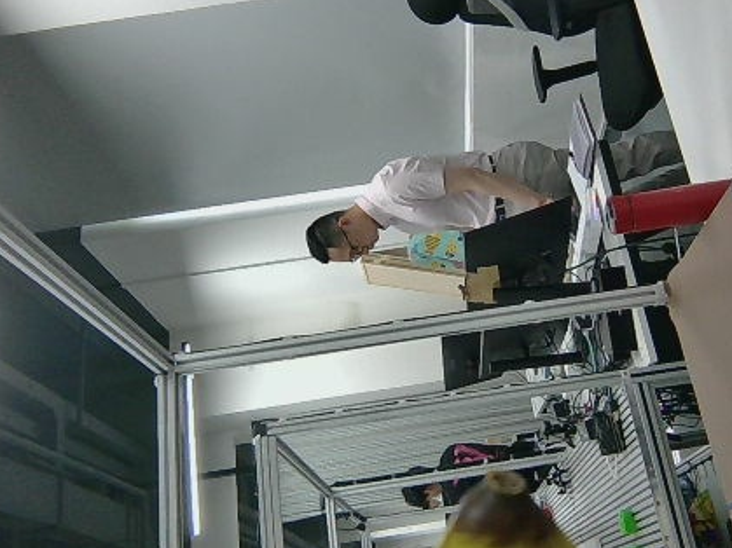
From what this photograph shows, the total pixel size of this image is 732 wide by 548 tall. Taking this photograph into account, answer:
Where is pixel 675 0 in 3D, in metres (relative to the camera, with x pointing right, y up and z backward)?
(0.580, 0.514, -1.464)

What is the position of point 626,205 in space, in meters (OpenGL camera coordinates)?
(0.425, 0.113, -1.286)

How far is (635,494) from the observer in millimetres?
2046

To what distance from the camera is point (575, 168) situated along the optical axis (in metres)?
2.406

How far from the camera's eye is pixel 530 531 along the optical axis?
12.4cm

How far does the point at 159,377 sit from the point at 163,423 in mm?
79

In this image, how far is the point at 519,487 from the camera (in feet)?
0.414

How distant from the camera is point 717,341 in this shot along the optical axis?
1240 mm

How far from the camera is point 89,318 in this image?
3.876ft

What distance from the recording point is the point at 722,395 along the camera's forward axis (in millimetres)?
1260

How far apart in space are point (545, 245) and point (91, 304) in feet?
4.789

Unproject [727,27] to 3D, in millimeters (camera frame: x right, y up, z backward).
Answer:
(586, 402, -1258)

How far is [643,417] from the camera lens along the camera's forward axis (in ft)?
6.418

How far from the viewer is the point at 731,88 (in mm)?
1280
